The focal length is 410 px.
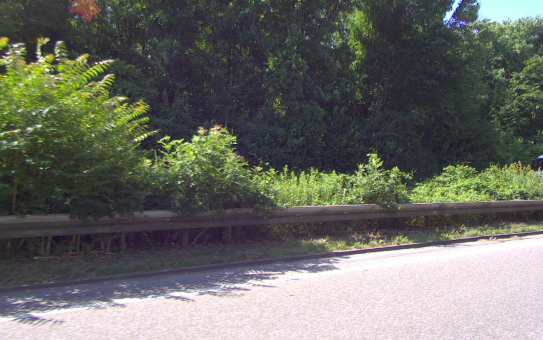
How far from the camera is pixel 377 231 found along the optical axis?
9.48 meters

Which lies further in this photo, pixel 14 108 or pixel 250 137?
pixel 250 137

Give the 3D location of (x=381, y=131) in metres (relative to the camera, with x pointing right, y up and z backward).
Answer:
(8.81, 3.02, -34.06)

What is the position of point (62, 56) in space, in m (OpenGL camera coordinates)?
(-3.07, 1.60, -5.74)

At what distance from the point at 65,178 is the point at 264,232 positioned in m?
4.06

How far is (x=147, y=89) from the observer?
24.2m

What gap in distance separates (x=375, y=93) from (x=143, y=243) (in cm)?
3533

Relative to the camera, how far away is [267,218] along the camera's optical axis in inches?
295

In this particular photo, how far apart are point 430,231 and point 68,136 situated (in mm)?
8106

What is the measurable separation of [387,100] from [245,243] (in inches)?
1387

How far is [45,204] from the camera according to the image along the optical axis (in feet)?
18.2

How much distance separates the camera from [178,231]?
22.7 feet

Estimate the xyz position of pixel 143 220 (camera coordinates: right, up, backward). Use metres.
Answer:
(-2.04, -0.77, -6.33)

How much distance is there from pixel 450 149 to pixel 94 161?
4029 centimetres

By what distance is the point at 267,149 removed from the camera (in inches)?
1102

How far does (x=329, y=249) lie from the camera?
25.8 feet

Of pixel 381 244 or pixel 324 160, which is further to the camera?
pixel 324 160

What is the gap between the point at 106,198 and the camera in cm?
601

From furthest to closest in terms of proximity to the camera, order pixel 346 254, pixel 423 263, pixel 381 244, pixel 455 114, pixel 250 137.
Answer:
pixel 455 114 > pixel 250 137 > pixel 381 244 > pixel 346 254 > pixel 423 263

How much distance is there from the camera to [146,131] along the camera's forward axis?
6.38m

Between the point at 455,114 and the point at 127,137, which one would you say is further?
the point at 455,114

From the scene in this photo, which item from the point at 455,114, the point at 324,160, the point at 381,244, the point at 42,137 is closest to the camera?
the point at 42,137

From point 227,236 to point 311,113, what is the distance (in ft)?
76.9
